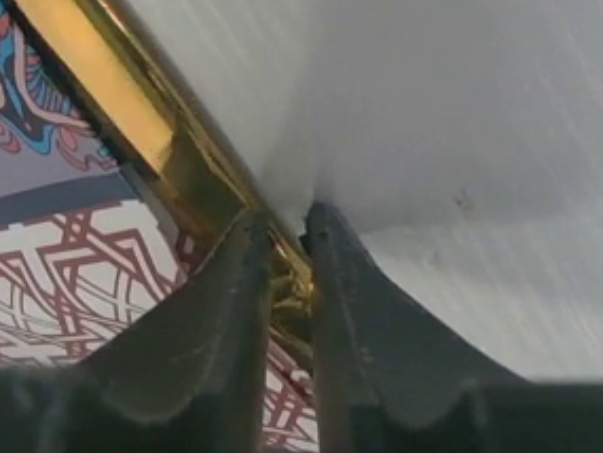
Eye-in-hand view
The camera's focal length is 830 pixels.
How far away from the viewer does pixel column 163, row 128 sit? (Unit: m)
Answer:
Depth: 0.142 m.
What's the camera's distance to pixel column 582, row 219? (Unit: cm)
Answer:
Close to 13.1 cm.
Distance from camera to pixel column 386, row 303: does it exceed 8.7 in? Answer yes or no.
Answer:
No
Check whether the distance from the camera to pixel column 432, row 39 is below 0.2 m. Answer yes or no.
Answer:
Yes
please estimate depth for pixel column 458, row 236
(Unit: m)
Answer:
Approximately 0.143 m.
